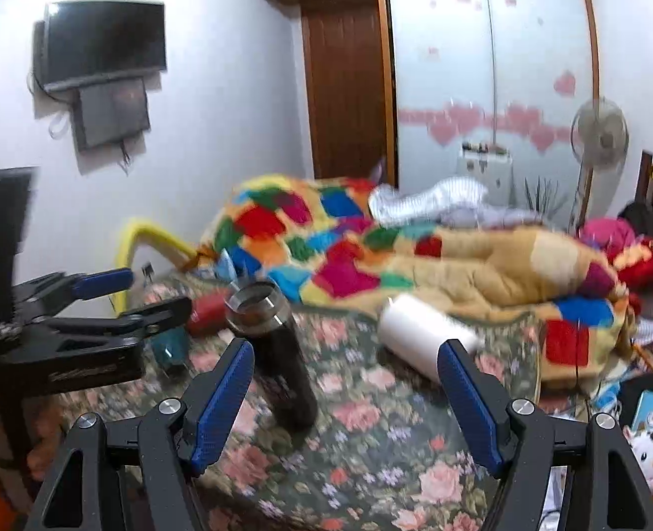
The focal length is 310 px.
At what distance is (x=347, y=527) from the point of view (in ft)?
0.796

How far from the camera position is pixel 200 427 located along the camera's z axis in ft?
0.223

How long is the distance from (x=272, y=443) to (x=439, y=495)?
0.215m

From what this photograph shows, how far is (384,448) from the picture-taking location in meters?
0.324

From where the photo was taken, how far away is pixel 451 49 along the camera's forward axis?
1600mm

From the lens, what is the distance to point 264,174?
8.055ft

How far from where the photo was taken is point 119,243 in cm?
128.1

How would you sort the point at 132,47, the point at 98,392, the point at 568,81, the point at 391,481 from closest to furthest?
the point at 391,481 < the point at 98,392 < the point at 132,47 < the point at 568,81

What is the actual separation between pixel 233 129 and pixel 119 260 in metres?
1.246

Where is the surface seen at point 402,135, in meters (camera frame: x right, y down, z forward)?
(0.538, -0.939, 2.050)

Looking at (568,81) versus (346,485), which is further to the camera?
(568,81)

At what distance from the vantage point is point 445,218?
0.889m

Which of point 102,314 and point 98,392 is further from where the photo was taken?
point 102,314

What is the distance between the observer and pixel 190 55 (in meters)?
1.442

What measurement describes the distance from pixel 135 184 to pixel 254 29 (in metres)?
1.634

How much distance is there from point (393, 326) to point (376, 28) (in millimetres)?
2819

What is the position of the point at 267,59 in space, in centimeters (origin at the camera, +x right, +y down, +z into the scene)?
(-52.6, -173.6, 218.1)

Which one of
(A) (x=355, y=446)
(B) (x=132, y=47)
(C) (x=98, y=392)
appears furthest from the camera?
(B) (x=132, y=47)

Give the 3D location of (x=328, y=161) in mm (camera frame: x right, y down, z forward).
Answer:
(16, -1041, 2990)

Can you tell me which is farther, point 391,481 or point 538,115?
point 538,115

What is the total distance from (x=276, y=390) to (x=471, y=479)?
24.9 centimetres

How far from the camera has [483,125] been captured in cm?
177.2

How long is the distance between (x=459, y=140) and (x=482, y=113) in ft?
0.866
